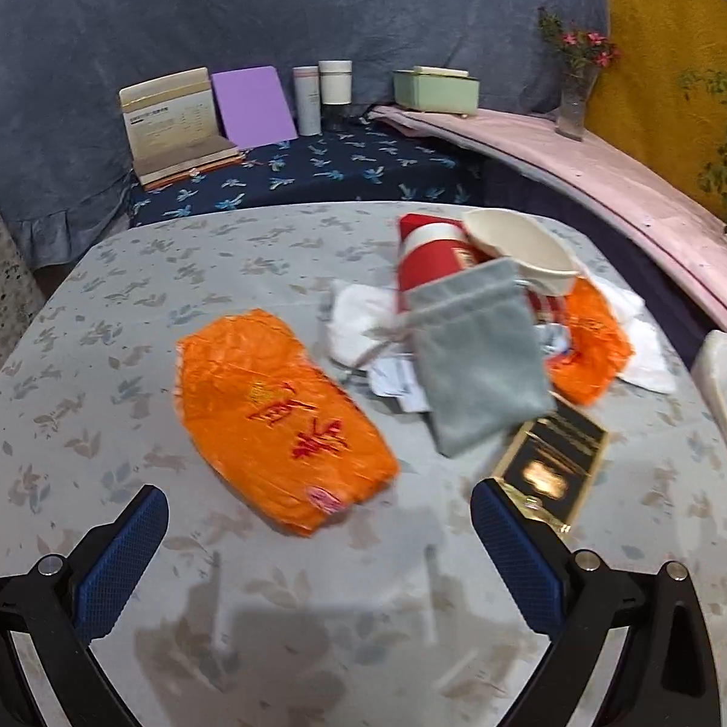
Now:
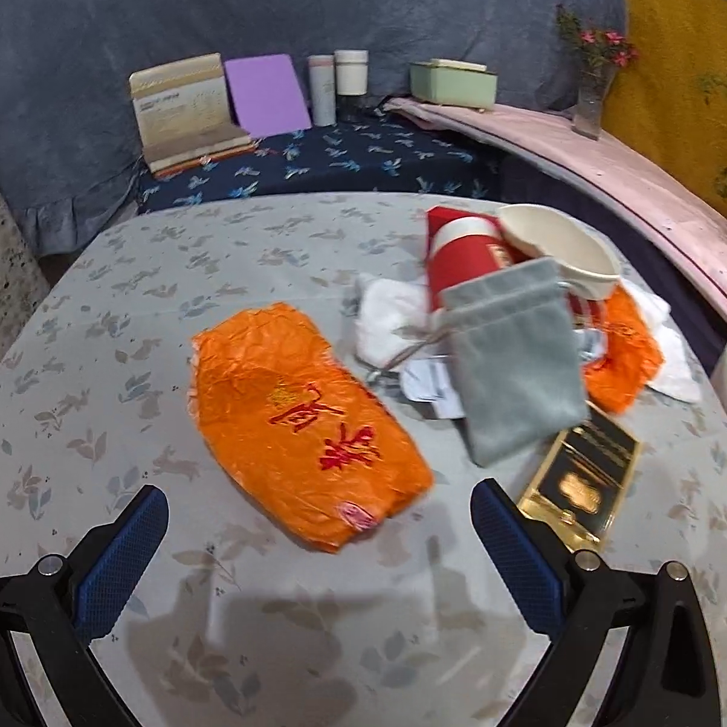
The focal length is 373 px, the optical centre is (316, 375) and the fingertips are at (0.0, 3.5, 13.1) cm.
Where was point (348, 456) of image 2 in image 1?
[317, 446]
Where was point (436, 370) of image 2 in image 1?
[401, 367]
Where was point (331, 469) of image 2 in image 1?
[301, 458]
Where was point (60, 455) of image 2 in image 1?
[58, 454]
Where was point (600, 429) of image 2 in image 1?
[567, 420]
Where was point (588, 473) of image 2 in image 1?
[554, 461]
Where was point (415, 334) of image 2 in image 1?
[385, 335]
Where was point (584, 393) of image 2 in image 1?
[548, 386]
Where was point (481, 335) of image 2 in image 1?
[443, 333]
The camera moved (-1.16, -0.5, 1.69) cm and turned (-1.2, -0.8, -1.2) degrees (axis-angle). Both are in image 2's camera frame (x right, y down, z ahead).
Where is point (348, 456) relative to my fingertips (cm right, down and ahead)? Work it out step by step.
Same point in image 1: (317, 446)
Lens distortion: small
Without the rotation = (317, 446) rotated by (1.2, 0.8, 1.2) degrees = (321, 438)
Parallax in x = 321 - 348 = -27 px
Pixels from centre = 321 - 316 = 5 px
Depth = (focal length * move right - pixels from centre * move ahead) / parallax = (373 * (-1.16) - 5 * 1.69) / (-27) = (-432.68 - 8.45) / (-27) = -441.13 / (-27) = 16.3 cm
Right of the camera = (x - centre x) * depth / focal length = (348 - 316) * 16.3 / 373 = 1.4 cm
Down from the camera = (y - centre y) * depth / focal length = (456 - 375) * 16.3 / 373 = 3.5 cm
From the fingertips = (right, down, depth) - fingertips = (1.4, 3.5, 16.3) - (0.0, 3.5, 13.1) = (1.4, 0.0, 3.2) cm
Would closing now pinch that exact spot? no
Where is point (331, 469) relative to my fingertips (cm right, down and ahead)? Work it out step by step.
Same point in image 1: (301, 458)
Lens distortion: small
Without the rotation = (301, 458) rotated by (1.2, 0.8, 1.2) degrees = (305, 450)
Parallax in x = 305 - 331 = -26 px
Pixels from centre = 305 - 316 = -11 px
Depth = (focal length * move right - pixels from centre * move ahead) / parallax = (373 * (-1.16) - (-11) * 1.69) / (-26) = (-432.68 - (-18.59)) / (-26) = -414.09 / (-26) = 15.9 cm
Right of the camera = (x - centre x) * depth / focal length = (331 - 316) * 15.9 / 373 = 0.6 cm
Down from the camera = (y - centre y) * depth / focal length = (469 - 375) * 15.9 / 373 = 4.0 cm
From the fingertips = (right, down, depth) - fingertips = (0.6, 4.0, 15.9) - (0.0, 3.5, 13.1) = (0.6, 0.5, 2.8) cm
Would closing now pinch that exact spot? no
